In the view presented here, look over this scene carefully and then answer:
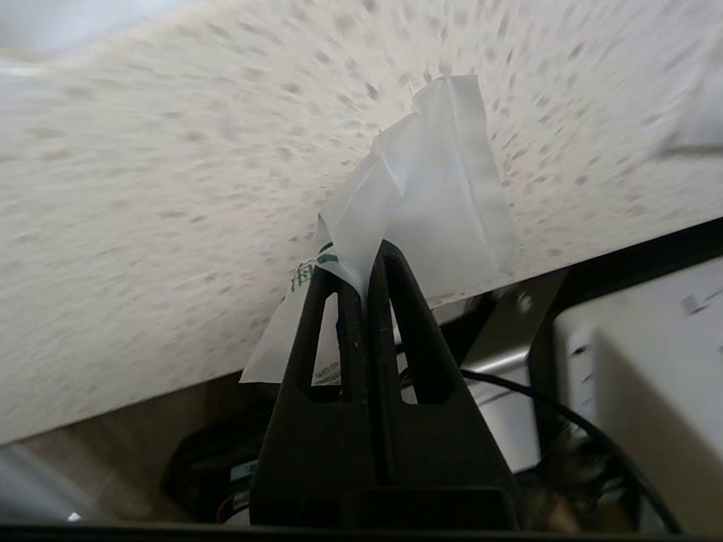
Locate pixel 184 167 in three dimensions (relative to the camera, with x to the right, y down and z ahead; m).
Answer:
(-0.054, -0.032, 0.146)

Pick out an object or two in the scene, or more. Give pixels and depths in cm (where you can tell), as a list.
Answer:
- small puffy white packet (439, 189)
- speckled counter (61, 264): 15.8 cm

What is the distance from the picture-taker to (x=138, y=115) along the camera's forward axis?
0.135 m

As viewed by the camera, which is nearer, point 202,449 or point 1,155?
point 1,155

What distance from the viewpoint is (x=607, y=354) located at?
33.1 centimetres

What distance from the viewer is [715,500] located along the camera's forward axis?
0.892ft

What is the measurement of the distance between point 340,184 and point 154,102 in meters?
0.060

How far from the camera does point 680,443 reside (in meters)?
0.286

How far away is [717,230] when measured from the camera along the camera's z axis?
35.5 cm

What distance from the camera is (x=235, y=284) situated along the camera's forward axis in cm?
17.5

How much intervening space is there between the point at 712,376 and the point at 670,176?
16.1 cm

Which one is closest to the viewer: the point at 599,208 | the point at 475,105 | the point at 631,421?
the point at 475,105

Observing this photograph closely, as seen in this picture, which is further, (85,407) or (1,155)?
(85,407)

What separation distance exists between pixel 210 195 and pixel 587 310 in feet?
0.910

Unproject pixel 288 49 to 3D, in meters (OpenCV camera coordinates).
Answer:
(-0.020, -0.060, 0.133)

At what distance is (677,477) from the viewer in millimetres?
302

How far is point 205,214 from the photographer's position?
6.16 inches

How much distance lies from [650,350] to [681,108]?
187mm
